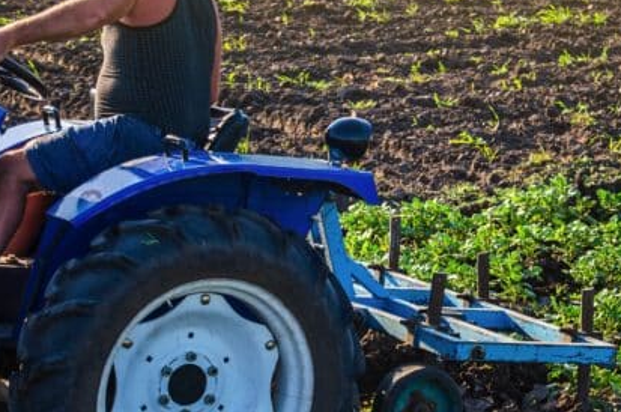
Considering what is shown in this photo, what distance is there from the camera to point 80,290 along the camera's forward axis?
4217mm

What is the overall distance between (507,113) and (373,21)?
13.0ft

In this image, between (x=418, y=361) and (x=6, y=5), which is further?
(x=6, y=5)

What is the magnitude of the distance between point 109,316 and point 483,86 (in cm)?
725

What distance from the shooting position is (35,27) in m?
4.54

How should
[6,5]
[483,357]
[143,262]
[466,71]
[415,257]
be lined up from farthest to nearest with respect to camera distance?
[6,5] → [466,71] → [415,257] → [483,357] → [143,262]

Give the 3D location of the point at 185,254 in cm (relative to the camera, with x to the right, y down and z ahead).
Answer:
(-35, 14, 431)

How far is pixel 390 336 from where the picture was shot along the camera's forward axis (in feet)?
18.8

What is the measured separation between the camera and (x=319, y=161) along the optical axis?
194 inches

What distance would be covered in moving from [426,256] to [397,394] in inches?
76.1

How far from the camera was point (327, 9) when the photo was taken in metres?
14.7

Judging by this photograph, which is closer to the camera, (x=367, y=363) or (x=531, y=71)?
(x=367, y=363)

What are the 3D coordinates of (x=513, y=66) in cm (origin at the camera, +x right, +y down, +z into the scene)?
(156, -107, 1181)

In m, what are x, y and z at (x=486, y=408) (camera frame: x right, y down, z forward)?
(0.63, 0.73, 5.53)

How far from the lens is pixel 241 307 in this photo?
15.0 ft

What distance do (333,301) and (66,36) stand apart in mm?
1104

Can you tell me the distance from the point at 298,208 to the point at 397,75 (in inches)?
273

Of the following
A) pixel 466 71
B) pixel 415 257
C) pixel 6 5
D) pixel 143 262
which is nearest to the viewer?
pixel 143 262

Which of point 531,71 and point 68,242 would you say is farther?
point 531,71

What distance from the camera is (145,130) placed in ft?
15.6

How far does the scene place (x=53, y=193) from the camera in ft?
15.4

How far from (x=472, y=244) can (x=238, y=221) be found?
267 centimetres

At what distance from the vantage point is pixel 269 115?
10.5 m
